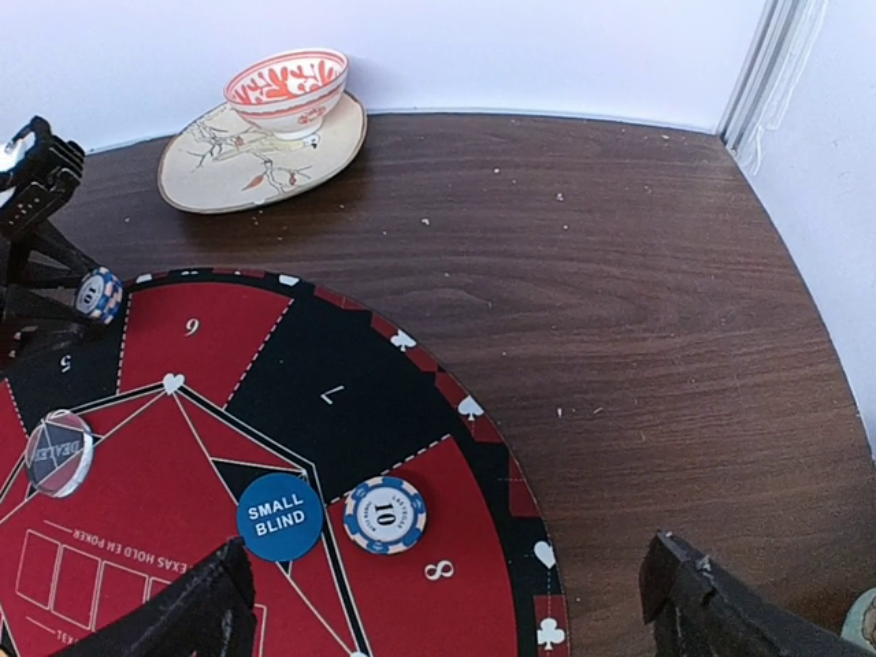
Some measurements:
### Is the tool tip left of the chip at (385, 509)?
no

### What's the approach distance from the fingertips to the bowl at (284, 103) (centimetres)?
30.5 cm

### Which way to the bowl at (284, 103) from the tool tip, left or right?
left

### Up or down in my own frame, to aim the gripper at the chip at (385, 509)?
down

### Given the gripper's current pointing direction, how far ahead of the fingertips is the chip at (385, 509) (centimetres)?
9.9 cm

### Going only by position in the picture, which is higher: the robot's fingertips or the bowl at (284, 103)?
the bowl at (284, 103)

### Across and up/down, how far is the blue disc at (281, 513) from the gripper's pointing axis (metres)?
left 0.087 m / down 0.091 m

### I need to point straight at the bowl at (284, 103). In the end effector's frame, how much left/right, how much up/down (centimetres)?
left 13.0 cm / up 11.8 cm

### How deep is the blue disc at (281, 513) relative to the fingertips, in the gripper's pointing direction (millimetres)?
99 mm

